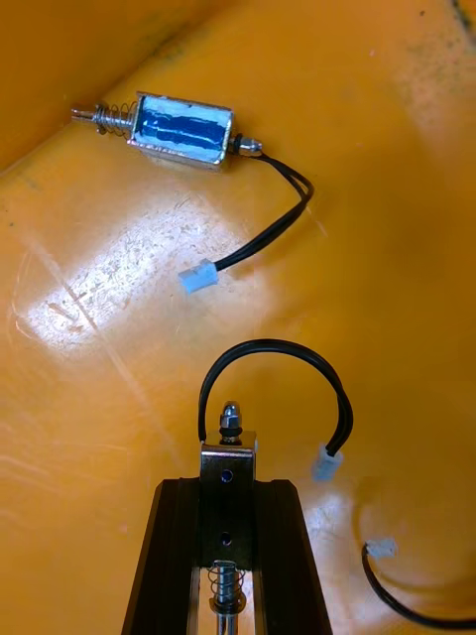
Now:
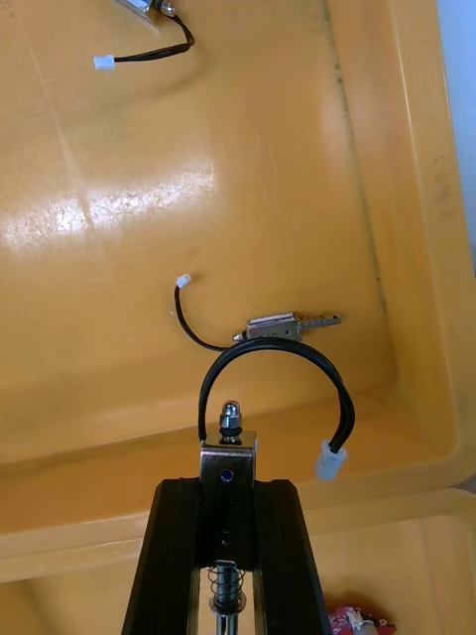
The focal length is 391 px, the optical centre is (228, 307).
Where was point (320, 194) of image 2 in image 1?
out of view
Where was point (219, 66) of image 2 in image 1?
[344, 202]
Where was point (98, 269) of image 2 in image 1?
hidden
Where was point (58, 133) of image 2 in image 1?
[114, 363]
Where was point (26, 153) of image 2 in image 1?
[72, 403]
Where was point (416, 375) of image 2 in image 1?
out of view
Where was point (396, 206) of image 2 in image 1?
out of view
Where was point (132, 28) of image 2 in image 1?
[193, 186]
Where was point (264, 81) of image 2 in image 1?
[421, 204]
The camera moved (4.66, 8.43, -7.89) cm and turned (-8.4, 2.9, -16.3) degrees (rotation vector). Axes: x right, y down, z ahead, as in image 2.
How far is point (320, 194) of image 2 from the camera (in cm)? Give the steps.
Match in image 1: out of view, so can't triangulate
Estimated depth ≈ 21.3 cm
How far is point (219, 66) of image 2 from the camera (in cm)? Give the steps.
Match in image 1: (344, 202)
Lens distortion: small
With the camera's turn undone = (344, 202) rotated by (8.4, -2.9, 16.3) degrees = (361, 177)
Disparity in x = 361 − 219 = 142 px
Pixels from centre = 361 − 228 = 133 px
Depth = (focal length × move right − pixels from centre × move ahead) / disparity = (391 × 4.66 − 133 × (-7.89)) / 142 = (1822.06 − (-1049.37)) / 142 = 2871.43 / 142 = 20.2 cm
